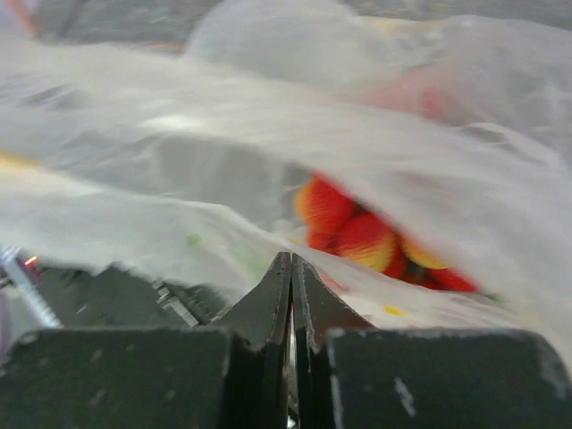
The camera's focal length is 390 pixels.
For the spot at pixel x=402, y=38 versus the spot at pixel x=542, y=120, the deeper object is the spot at pixel x=402, y=38.
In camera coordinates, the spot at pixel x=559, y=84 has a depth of 24.9 centimeters.
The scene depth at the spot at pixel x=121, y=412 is 3.0 centimeters.
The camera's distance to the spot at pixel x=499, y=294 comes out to 22.0 centimeters.
